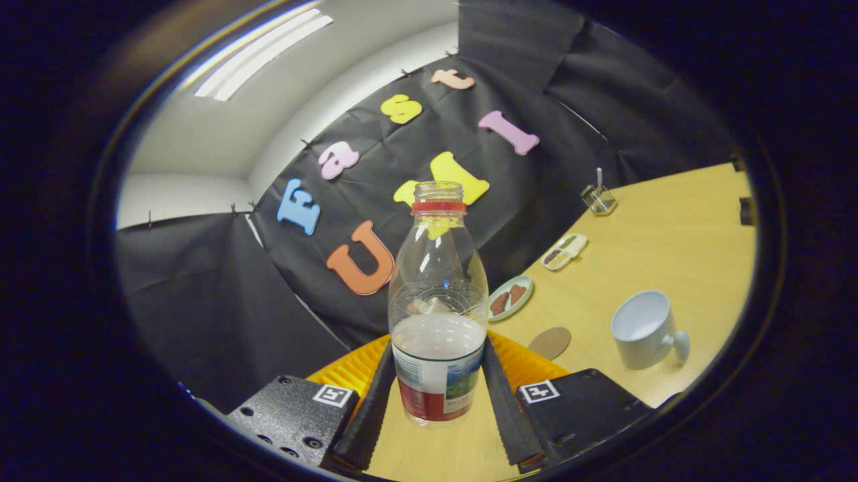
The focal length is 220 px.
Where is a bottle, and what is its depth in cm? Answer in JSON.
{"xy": [439, 286], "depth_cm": 10.0}
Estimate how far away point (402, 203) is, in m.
0.928
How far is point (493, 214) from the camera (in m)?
0.846
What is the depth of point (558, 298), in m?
0.457
